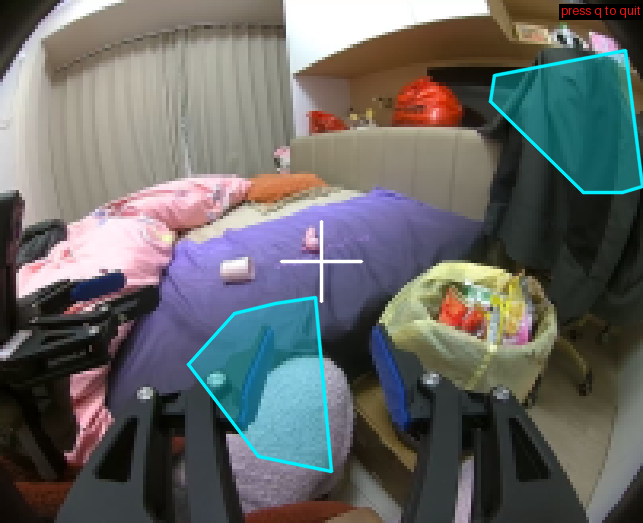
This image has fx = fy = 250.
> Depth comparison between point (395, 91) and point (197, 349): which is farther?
point (395, 91)
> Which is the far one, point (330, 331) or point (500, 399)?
point (330, 331)
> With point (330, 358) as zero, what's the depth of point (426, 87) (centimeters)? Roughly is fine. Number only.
46
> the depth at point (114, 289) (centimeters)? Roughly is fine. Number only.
17
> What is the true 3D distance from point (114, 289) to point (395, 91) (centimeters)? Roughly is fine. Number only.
193
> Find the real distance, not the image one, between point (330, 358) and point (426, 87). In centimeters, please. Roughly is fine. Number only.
117
